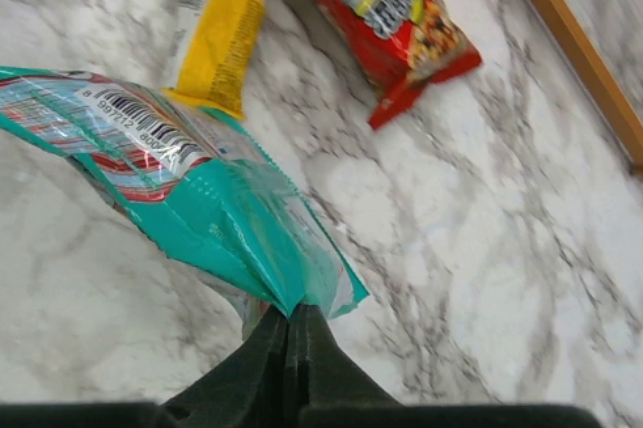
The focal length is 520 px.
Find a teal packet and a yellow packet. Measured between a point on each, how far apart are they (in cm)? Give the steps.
Teal packet: at (176, 166), depth ≈ 13.6 cm
Yellow packet: at (219, 3), depth ≈ 28.3 cm
Difference across the image ≈ 11.5 cm
Depth difference = 28.3 - 13.6 = 14.7 cm
Distance = sqrt(difference across the image^2 + depth difference^2) = sqrt(11.5^2 + 14.7^2) = 18.7 cm
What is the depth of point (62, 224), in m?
0.295
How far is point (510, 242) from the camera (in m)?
0.393
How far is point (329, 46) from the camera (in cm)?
33.8
